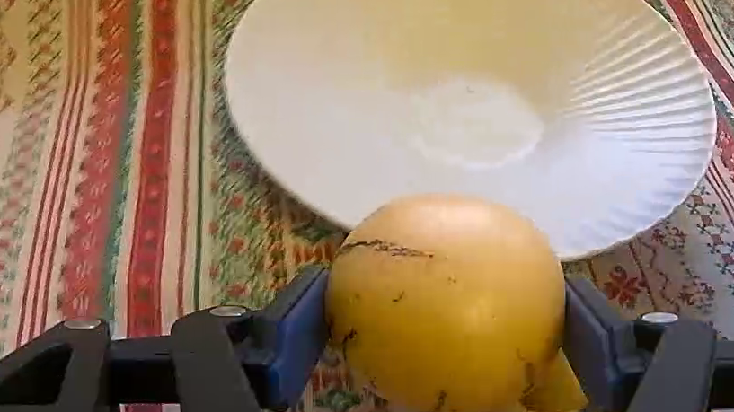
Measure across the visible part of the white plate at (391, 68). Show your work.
Real size ≈ 21.0 cm
Edge pixels: (227, 54), (714, 125)
Size in the image = √((714 − 227)² + (125 − 54)²) = 492 px
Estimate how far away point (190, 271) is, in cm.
24.2
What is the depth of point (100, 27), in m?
0.322
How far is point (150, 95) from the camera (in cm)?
31.0
